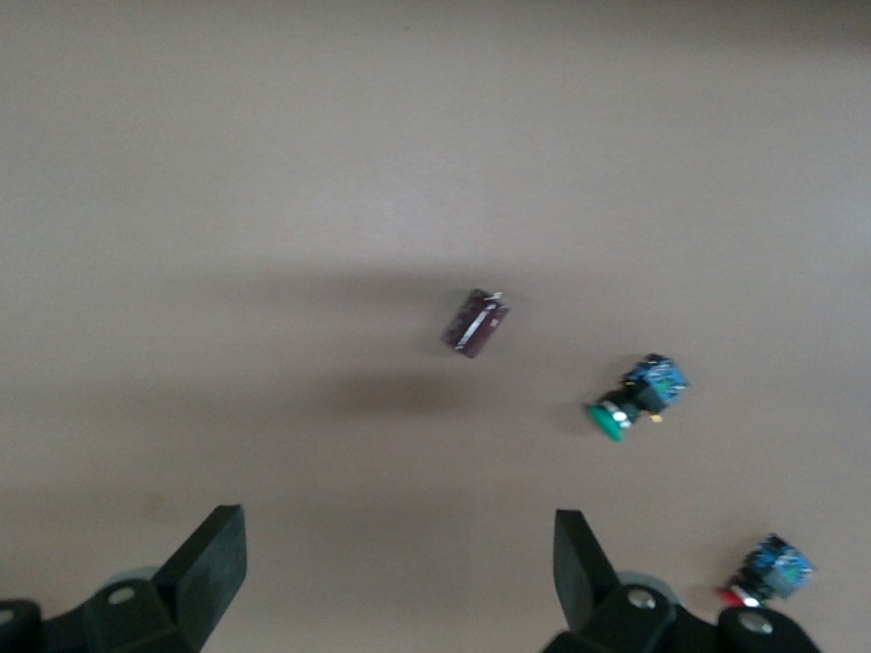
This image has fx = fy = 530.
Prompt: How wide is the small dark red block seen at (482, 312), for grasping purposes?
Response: 3.1 centimetres

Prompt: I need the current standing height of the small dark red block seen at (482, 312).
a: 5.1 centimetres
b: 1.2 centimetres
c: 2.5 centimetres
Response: c

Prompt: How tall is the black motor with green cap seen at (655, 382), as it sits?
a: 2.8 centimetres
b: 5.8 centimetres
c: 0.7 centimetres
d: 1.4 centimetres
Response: a

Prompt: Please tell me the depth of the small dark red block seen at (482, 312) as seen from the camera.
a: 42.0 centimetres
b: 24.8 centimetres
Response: a

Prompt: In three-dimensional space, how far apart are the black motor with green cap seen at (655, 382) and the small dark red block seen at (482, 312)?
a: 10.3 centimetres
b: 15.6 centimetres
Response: b

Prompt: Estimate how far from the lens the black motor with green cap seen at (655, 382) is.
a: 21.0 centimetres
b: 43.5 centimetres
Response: b

